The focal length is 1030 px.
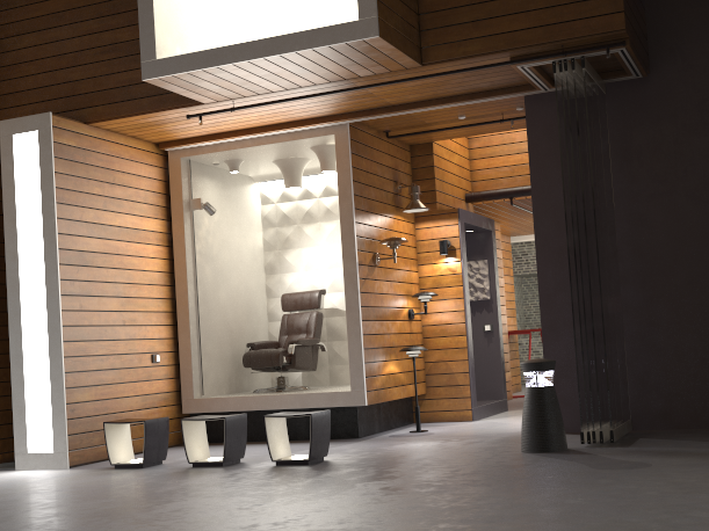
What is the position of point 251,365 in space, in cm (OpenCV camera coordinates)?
(-109, 106, 1084)

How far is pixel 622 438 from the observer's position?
8.17 meters

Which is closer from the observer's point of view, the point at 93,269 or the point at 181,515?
the point at 181,515

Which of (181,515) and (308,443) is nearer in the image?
(181,515)

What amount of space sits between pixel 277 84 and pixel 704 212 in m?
3.73

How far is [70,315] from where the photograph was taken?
8.99m

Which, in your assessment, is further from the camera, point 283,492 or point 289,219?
point 289,219

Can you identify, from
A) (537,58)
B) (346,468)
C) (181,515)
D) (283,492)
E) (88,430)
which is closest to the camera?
(181,515)

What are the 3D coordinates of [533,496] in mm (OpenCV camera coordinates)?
(965, 1251, 5501)

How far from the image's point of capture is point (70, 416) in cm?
886

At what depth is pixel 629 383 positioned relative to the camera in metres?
8.79

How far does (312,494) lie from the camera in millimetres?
6178

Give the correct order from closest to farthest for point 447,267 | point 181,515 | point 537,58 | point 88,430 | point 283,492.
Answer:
point 181,515
point 283,492
point 537,58
point 88,430
point 447,267

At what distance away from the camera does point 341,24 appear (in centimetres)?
746

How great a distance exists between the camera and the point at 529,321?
19.6m

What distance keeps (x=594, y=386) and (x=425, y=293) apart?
10.2ft

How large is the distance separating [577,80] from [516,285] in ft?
37.9

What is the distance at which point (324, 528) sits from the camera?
16.3ft

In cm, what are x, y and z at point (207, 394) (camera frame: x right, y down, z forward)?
(-151, 133, 1057)

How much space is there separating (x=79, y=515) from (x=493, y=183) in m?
7.66

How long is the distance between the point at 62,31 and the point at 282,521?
6.04m

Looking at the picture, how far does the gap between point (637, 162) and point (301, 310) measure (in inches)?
163

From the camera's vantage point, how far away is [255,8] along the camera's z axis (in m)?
9.71
